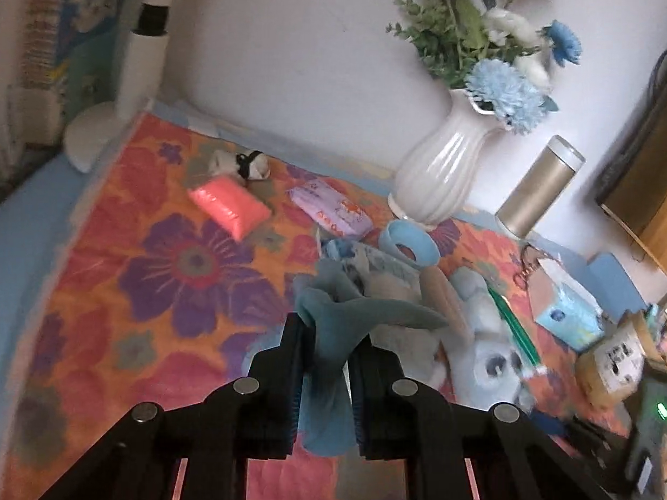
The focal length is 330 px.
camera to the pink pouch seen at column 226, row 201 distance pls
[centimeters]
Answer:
26 cm
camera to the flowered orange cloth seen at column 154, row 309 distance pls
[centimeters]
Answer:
19 cm
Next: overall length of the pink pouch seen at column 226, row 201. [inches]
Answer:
2 in
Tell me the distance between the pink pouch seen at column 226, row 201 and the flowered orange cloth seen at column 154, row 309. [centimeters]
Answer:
11 cm
